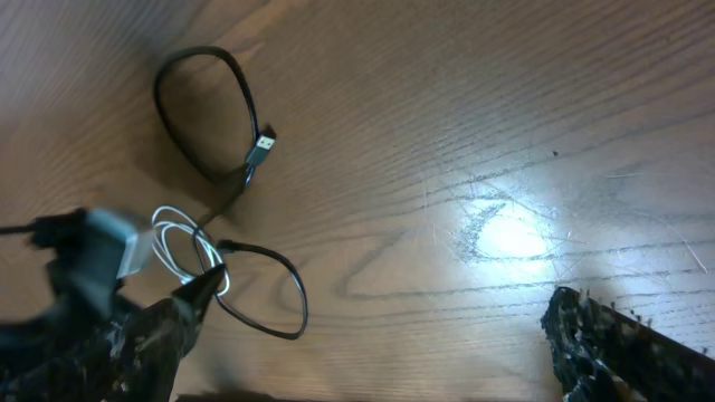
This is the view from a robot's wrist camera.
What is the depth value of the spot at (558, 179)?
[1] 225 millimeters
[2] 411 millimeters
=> 1
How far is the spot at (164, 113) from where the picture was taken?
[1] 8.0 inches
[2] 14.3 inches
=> 2
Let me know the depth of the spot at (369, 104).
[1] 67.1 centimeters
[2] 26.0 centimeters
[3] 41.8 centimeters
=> 2
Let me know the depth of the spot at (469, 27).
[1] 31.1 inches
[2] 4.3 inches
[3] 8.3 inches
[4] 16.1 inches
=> 3
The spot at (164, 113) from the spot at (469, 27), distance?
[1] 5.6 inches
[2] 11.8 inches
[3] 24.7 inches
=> 2
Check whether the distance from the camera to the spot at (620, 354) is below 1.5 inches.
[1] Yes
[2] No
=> 2
